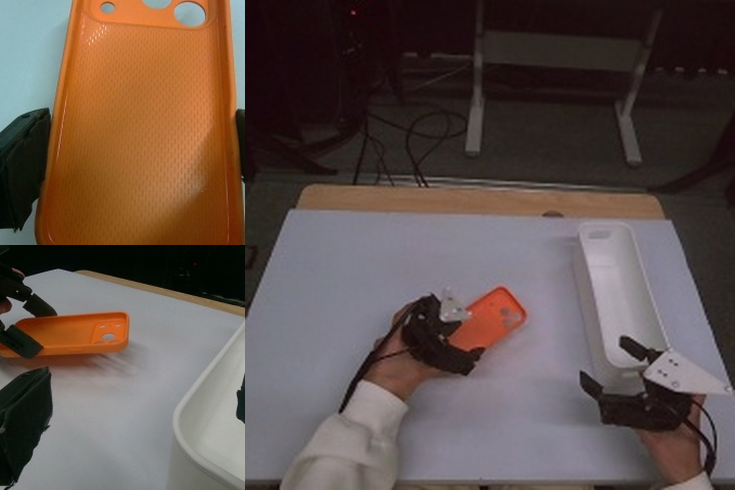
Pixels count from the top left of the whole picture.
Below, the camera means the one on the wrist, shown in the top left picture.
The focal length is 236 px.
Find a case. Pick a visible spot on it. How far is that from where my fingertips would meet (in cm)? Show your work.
Where the fingertips would meet: pixel (139, 131), depth ~ 11.4 cm
Case: pixel (144, 126), depth ~ 9.5 cm
Forward = object depth - fingertip depth = 9.5 - 11.4 = -1.9 cm
Right of the fingertips ~ 0.1 cm
Down from the fingertips ~ -0.3 cm
Total distance = sqrt(forward**2 + right**2 + down**2) = sqrt((-1.9)**2 + 0.1**2 + (-0.3)**2) = 1.9 cm
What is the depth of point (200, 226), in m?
0.08
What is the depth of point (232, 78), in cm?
9.4
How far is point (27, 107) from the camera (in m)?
0.15
